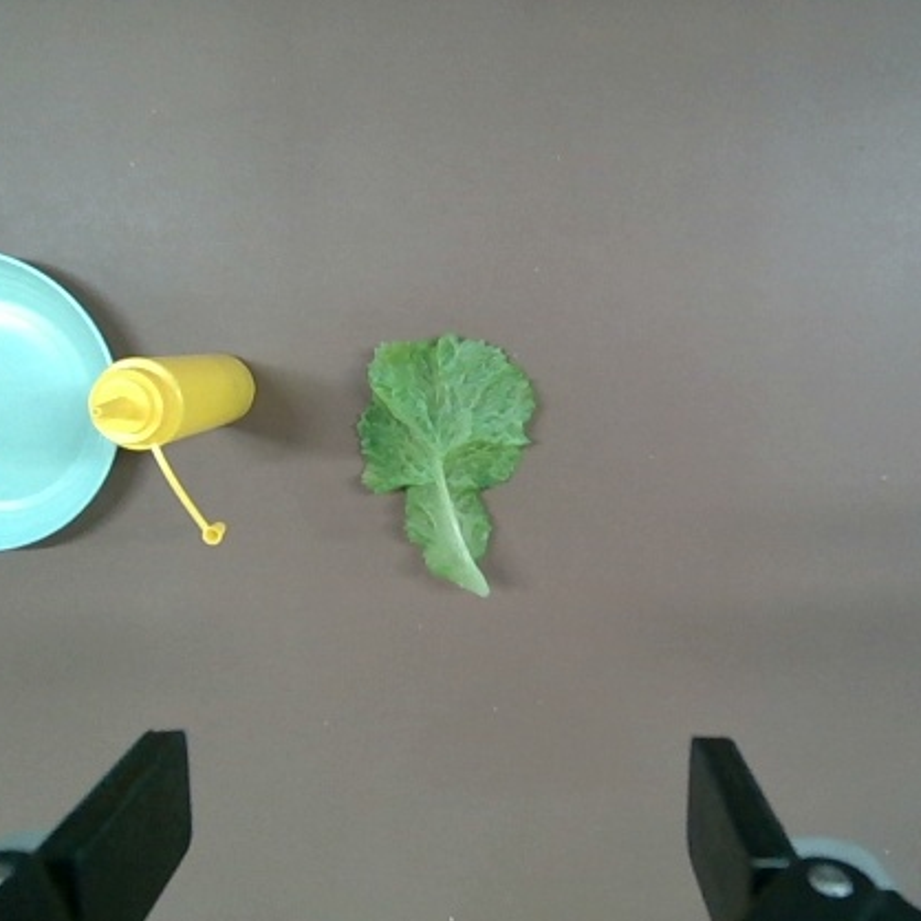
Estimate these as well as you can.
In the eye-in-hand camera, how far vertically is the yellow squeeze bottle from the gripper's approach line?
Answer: Looks like 5.0 centimetres up.
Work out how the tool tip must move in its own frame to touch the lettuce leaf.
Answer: 2.6 centimetres left, 2.4 centimetres up and 40.0 centimetres forward to reach the lettuce leaf.
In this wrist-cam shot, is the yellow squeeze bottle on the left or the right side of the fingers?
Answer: Left!
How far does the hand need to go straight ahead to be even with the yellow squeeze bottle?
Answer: 26.9 centimetres from the fingertips.
